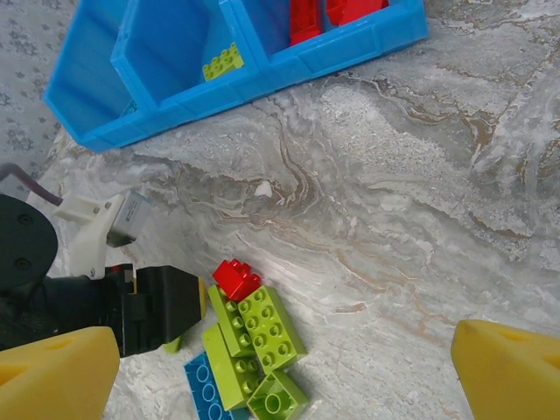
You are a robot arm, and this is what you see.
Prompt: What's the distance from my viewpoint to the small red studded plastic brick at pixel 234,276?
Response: Somewhere near 29.8 cm.

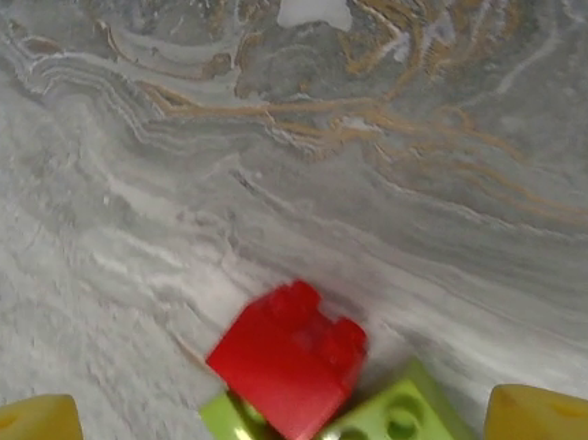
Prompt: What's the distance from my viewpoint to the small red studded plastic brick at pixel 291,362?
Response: Somewhere near 12.7 cm.

